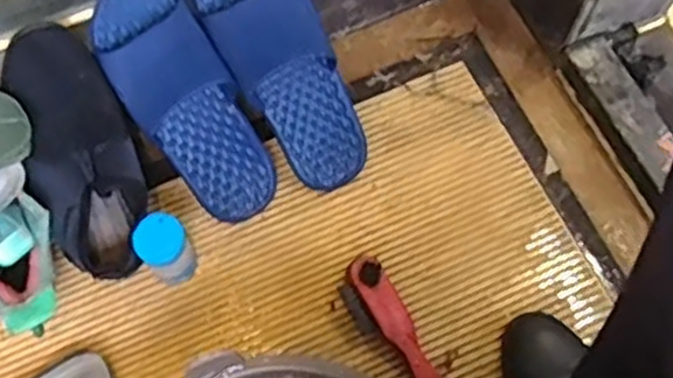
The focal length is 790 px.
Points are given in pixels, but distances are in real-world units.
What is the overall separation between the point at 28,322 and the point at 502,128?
0.543 m

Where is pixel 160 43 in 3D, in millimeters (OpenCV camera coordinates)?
(-175, -144, 772)

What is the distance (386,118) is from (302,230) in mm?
164

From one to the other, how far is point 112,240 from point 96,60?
189 mm

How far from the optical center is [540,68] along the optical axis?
3.073 feet

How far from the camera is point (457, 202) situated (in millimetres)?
870

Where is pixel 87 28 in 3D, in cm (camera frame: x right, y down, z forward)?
(-24.8, -16.0, 77.1)

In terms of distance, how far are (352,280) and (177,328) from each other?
18.9 cm

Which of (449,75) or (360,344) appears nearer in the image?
(360,344)

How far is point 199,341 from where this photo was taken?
80.8 centimetres

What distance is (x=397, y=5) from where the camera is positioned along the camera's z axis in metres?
0.946

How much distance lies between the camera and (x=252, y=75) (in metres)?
0.777

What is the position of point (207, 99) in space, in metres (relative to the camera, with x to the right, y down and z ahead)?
(-0.134, -0.093, 0.811)

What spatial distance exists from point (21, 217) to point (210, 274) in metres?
0.201

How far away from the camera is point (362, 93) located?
0.935 meters

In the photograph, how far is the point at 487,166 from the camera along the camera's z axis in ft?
2.903

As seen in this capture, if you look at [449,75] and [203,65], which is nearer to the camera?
[203,65]

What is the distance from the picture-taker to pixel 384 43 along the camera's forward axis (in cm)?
95.4

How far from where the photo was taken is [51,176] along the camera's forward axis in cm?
77.3

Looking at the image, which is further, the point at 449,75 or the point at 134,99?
the point at 449,75

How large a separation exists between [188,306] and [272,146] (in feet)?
0.632
